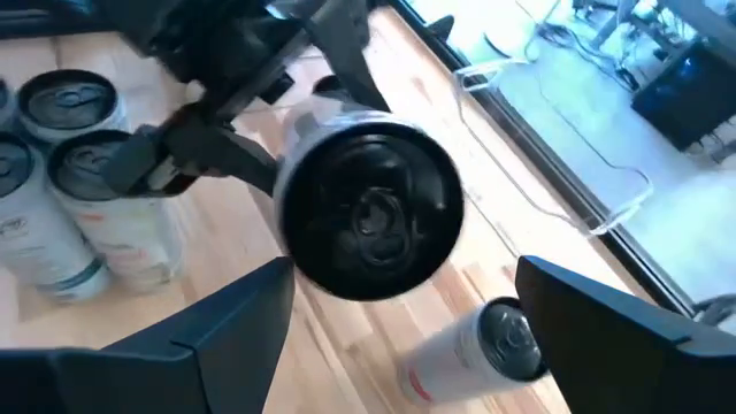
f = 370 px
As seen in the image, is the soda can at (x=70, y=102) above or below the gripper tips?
The soda can at (x=70, y=102) appears above the gripper tips in the image.
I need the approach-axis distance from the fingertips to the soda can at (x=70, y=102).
Still 0.154 m.
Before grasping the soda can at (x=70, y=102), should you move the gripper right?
no
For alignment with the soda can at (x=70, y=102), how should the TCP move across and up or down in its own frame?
Move 0.210 m left and 0.035 m up.
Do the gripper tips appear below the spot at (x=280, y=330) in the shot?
No.
